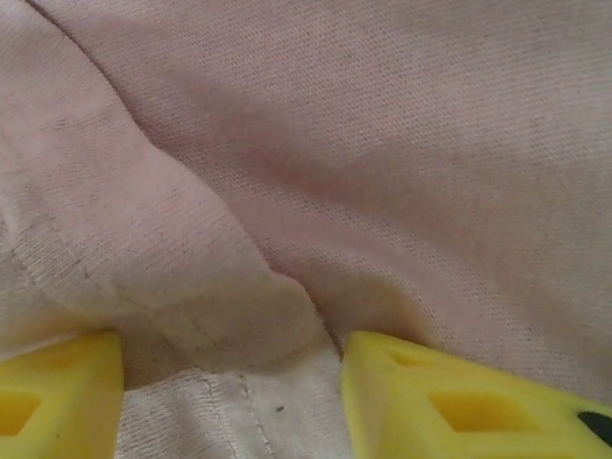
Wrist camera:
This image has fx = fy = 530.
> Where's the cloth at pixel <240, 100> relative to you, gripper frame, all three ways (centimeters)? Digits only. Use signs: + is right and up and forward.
0.1, 4.2, 1.5
